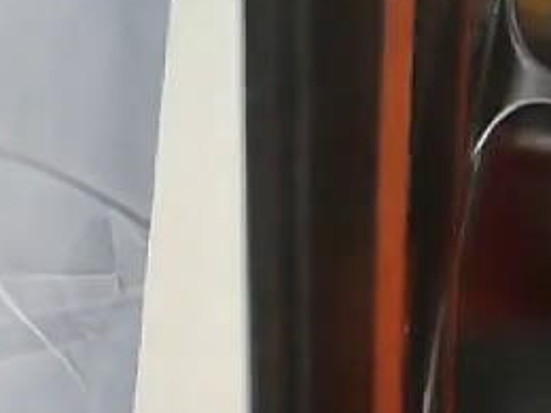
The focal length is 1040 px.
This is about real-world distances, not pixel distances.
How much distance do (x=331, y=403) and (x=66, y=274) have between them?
543 millimetres

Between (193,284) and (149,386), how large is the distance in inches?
3.04

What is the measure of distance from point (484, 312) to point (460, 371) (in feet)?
0.053

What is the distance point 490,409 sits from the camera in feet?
0.872

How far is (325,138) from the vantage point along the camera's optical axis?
0.076 m

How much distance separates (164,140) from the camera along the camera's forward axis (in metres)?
0.537

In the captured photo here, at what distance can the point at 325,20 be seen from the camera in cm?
7.4

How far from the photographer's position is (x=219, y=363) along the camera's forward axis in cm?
47.4

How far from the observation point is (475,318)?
0.845 ft

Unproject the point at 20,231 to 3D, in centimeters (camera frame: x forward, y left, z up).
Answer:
(59.0, 14.3, -1.5)

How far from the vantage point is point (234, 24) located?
0.472 meters

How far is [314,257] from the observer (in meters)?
0.078

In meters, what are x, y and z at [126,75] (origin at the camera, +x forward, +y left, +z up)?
(0.603, 0.085, 0.074)

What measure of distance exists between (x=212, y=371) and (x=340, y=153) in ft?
1.357

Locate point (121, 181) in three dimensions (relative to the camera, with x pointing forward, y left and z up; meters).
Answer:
(0.613, 0.089, 0.014)

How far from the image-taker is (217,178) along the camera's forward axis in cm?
48.2

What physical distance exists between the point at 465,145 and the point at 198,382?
28.0 centimetres
